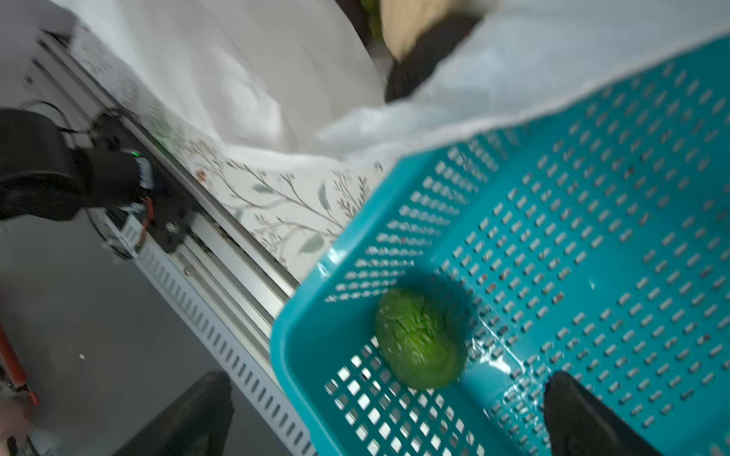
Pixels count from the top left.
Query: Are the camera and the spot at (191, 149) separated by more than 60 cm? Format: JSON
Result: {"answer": false}
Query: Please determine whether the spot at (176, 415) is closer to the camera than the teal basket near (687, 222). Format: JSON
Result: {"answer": true}
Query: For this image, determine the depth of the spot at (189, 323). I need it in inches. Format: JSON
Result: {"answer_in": 16.0}
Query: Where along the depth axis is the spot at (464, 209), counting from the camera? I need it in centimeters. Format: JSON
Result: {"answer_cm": 25.2}
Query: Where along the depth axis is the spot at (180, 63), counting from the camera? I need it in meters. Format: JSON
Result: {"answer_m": 0.145}
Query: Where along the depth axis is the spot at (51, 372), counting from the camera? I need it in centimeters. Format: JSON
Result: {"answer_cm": 53.3}
